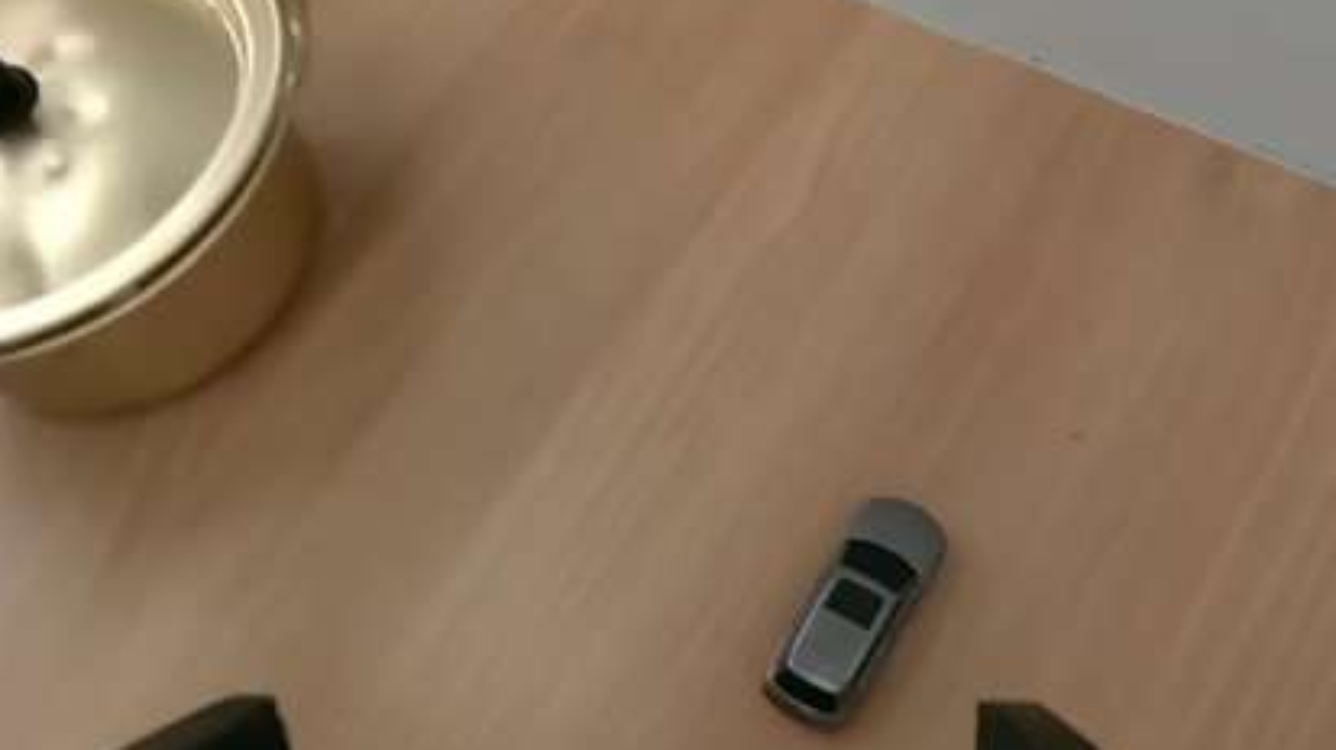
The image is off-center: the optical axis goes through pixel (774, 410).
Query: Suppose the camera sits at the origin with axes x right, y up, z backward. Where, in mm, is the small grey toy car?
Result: (16, -61, -324)
